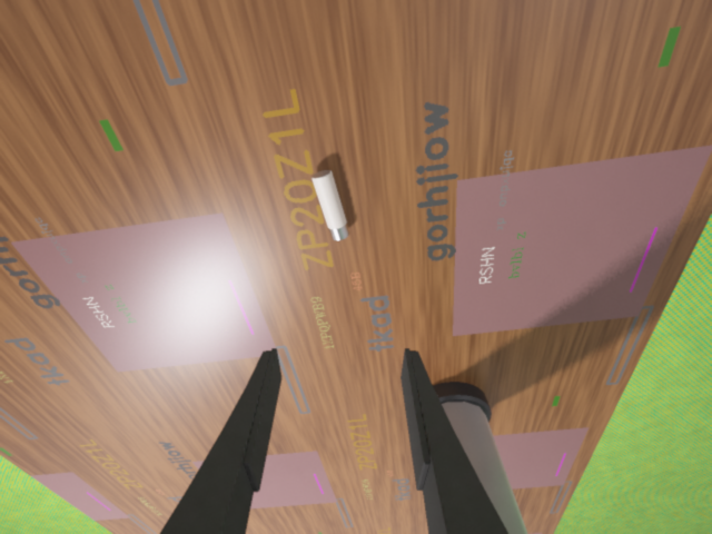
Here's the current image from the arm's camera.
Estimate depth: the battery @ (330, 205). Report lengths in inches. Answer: 9.3 inches.
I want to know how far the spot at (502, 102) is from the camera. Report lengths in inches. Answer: 8.4 inches.
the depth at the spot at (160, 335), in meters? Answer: 0.326 meters.
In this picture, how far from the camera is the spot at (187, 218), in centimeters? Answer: 25.7 centimeters.
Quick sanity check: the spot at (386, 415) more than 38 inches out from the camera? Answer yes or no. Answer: No.
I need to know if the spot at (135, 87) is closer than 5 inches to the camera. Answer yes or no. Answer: No.
